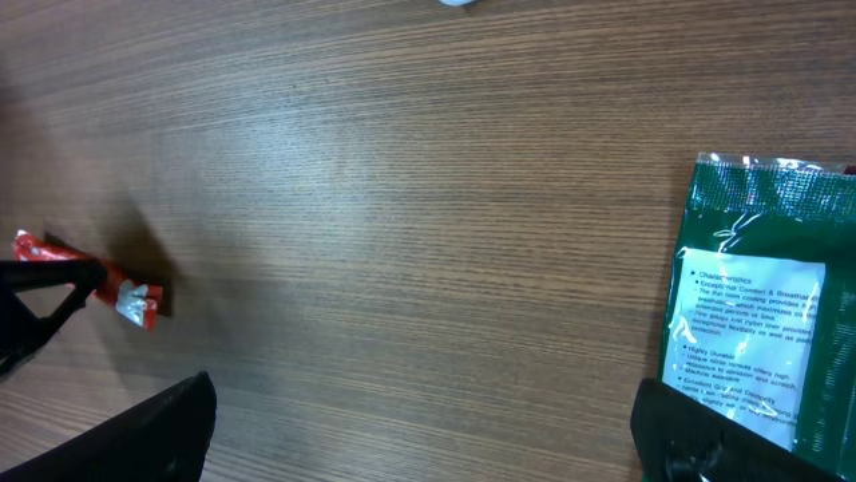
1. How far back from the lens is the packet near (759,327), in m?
0.190
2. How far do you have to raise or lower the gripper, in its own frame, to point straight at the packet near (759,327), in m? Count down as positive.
0.043
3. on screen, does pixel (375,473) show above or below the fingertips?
below
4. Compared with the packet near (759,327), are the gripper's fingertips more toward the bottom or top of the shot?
bottom
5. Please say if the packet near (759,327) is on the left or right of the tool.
right
